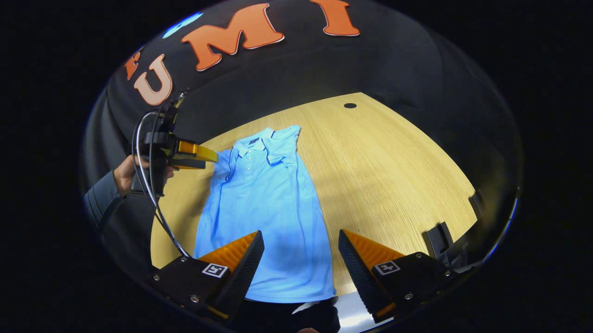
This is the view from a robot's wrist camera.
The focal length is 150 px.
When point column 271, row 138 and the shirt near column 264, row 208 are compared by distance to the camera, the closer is the shirt near column 264, row 208.
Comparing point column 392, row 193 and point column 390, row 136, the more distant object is point column 390, row 136.
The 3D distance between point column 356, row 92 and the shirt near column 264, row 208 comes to 704 mm.
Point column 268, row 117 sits 630 mm from the camera.
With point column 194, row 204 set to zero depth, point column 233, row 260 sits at -289 mm.
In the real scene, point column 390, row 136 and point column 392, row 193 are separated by 207 mm, point to point.
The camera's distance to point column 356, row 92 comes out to 593 mm.
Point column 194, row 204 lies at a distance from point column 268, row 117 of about 509 mm.
